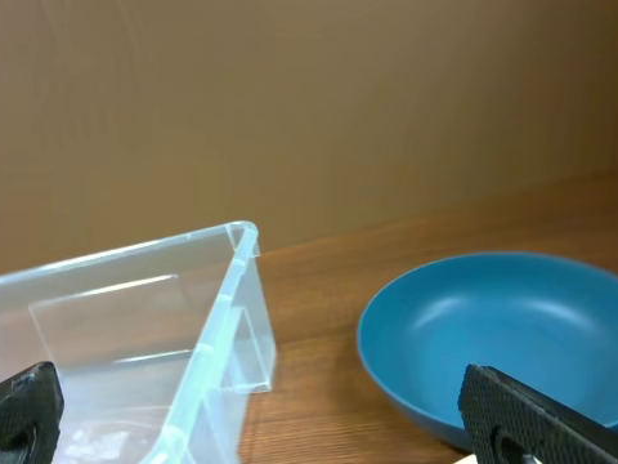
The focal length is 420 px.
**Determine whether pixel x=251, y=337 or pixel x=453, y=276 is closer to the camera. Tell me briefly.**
Should be pixel x=251, y=337.

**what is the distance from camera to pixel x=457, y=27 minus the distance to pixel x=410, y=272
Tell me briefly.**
About 12.7 centimeters further away.

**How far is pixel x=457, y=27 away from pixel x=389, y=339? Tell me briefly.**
I get 39.7 centimeters.

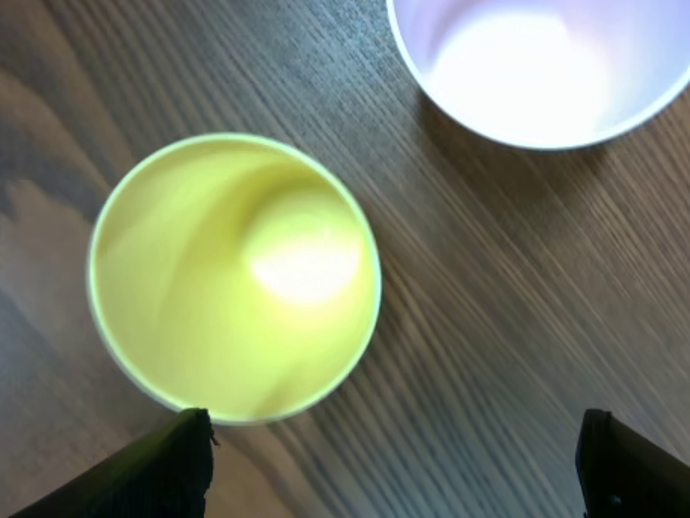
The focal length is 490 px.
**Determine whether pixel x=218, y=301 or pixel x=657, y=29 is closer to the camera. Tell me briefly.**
Should be pixel x=657, y=29.

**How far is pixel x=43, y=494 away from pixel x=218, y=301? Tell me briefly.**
I get 16.2 centimeters.

